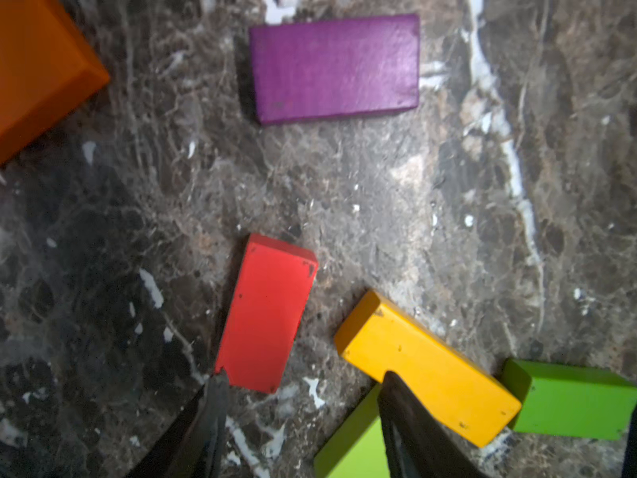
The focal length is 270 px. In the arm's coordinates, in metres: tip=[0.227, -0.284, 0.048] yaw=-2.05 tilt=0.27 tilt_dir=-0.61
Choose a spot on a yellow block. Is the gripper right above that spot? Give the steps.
Yellow block: at (383, 341)
Where the gripper would land: (297, 347)
Gap right in the image ≈ 0.038 m
Gap up in the image ≈ 0.002 m
Image right, in the arm's axes = (cos(yaw), sin(yaw)) = (cos(-2.05), sin(-2.05)) = (-0.461, -0.887)
Image up, in the arm's axes = (-sin(yaw), cos(yaw)) = (0.887, -0.461)
Move = gap right × image right + gap up × image up = 0.038 × (-0.461, -0.887) + 0.002 × (0.887, -0.461) = (-0.016, -0.035) m
Target = tip + move = (0.227, -0.284) + (-0.016, -0.035) = (0.211, -0.319) m
Length of the move = √((-0.016)² + (-0.035)²) = 0.038 m
Lined up (within 0.02 m)? 0.038 ≥ 0.02, so no
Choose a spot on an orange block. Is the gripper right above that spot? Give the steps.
Orange block: at (17, 68)
Where the gripper would land: (297, 347)
Gap right in the image ≈ -0.091 m
Gap up in the image ≈ 0.101 m
Image right, in the arm's axes = (cos(yaw), sin(yaw)) = (cos(-2.05), sin(-2.05)) = (-0.461, -0.887)
Image up, in the arm's axes = (-sin(yaw), cos(yaw)) = (0.887, -0.461)
Move = gap right × image right + gap up × image up = -0.091 × (-0.461, -0.887) + 0.101 × (0.887, -0.461) = (0.132, 0.034) m
Target = tip + move = (0.227, -0.284) + (0.132, 0.034) = (0.359, -0.250) m
Length of the move = √(0.132² + 0.034²) = 0.136 m
Lined up (within 0.02 m)? 0.136 ≥ 0.02, so no
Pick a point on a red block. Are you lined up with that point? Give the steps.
Red block: at (277, 274)
Where the gripper would land: (297, 347)
Gap right in the image ≈ -0.007 m
Gap up in the image ≈ 0.031 m
Image right, in the arm's axes = (cos(yaw), sin(yaw)) = (cos(-2.05), sin(-2.05)) = (-0.461, -0.887)
Image up, in the arm's axes = (-sin(yaw), cos(yaw)) = (0.887, -0.461)
Move = gap right × image right + gap up × image up = -0.007 × (-0.461, -0.887) + 0.031 × (0.887, -0.461) = (0.031, -0.008) m
Target = tip + move = (0.227, -0.284) + (0.031, -0.008) = (0.258, -0.292) m
Length of the move = √(0.031² + (-0.008)²) = 0.032 m
Lined up (within 0.02 m)? 0.032 ≥ 0.02, so no
